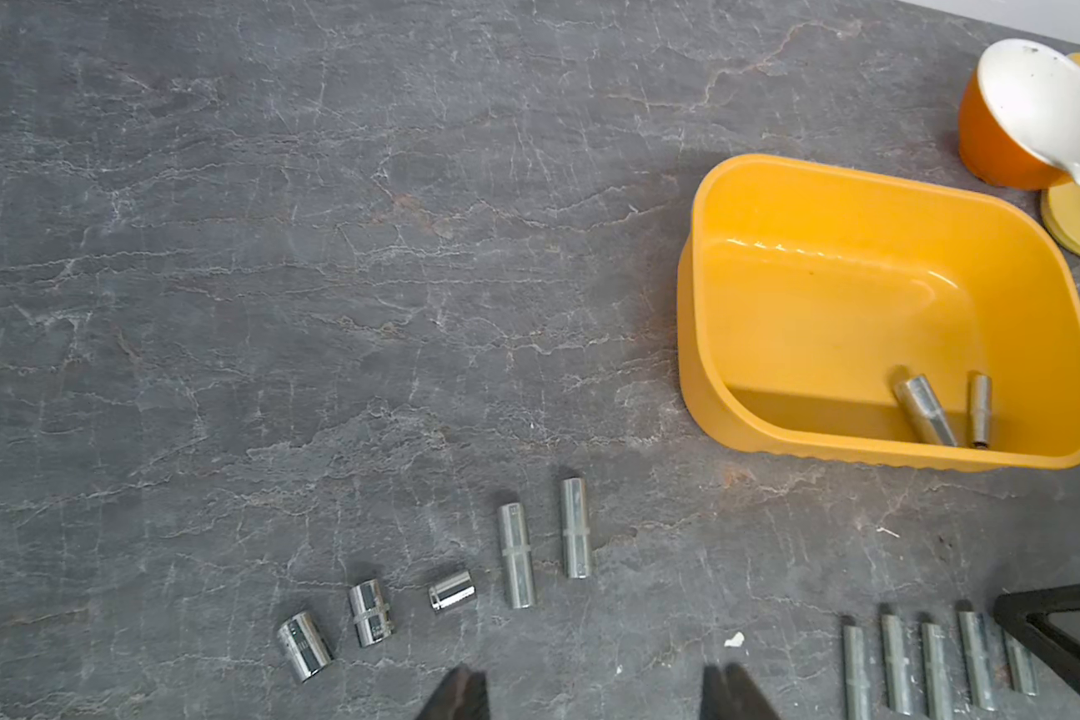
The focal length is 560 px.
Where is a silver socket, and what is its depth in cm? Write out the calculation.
Pixel: (300, 639)
Edges: (288, 619), (317, 672)
Span in pixels = √((317 - 288)² + (672 - 619)²) = 60 px
Actual span ≈ 2.6 cm
Distance from the camera = focal length · actual span / span in pixels = 560 · 2.6 / 60 = 24.3 cm
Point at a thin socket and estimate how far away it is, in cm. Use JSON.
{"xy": [511, 517], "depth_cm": 28.8}
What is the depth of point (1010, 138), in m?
0.396
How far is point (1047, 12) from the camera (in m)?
0.551
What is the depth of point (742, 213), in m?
0.359
